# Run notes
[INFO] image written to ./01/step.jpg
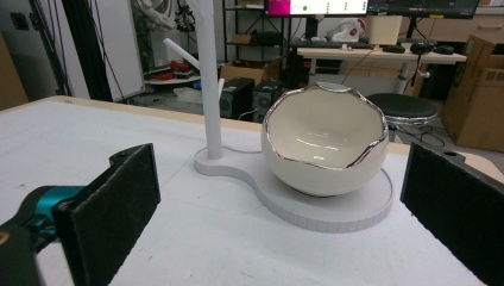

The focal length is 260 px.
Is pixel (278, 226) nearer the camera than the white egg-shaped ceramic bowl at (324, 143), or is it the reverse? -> pixel (278, 226)
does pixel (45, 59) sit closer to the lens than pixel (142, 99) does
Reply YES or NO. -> YES.
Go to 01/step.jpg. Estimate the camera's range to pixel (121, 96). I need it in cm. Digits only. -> 235
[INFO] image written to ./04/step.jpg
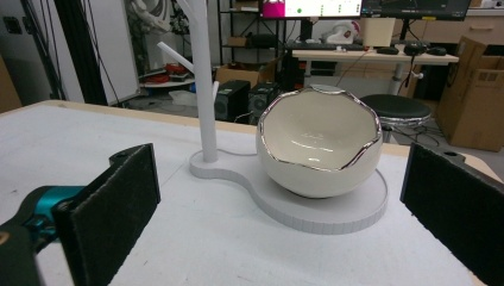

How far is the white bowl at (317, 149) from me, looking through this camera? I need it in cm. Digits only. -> 32
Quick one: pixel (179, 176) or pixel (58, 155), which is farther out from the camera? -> pixel (58, 155)
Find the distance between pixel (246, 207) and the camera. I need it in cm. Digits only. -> 29
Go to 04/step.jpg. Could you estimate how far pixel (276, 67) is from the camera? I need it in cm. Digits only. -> 287
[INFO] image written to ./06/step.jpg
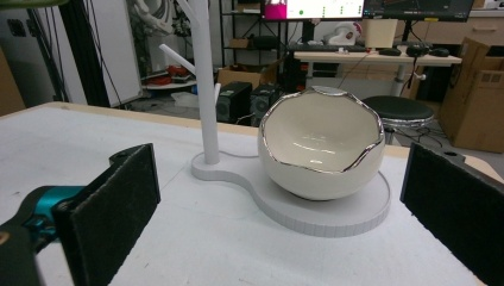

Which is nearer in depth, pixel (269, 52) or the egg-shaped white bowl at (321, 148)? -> egg-shaped white bowl at (321, 148)
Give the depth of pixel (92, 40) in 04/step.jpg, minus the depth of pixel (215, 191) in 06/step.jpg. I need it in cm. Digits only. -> 98
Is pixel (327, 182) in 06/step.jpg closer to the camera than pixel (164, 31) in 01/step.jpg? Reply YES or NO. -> YES.
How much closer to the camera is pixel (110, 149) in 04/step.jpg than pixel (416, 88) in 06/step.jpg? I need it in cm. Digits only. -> 167
